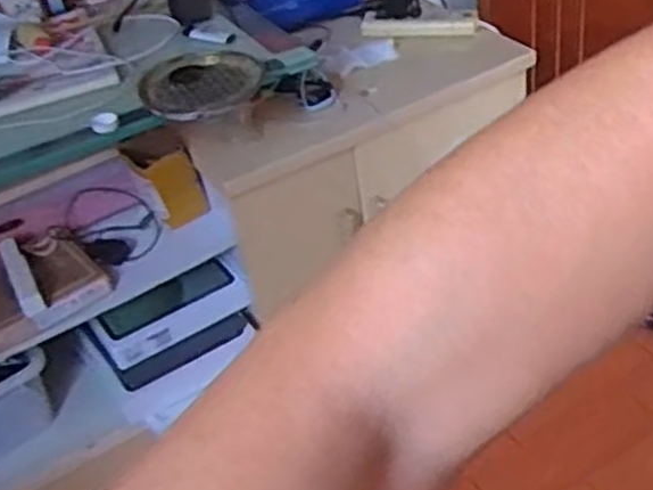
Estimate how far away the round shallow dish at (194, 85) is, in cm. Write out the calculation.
Edge pixels: (138, 96), (265, 69)
Physical size ≈ 17.1 cm
Size in the image = √((265 - 138)² + (96 - 69)²) = 130 px
Focal length ≈ 880 px
Distance from the camera = focal length × physical size / size in the image = 880 × 17.1 / 130 = 115.8 cm
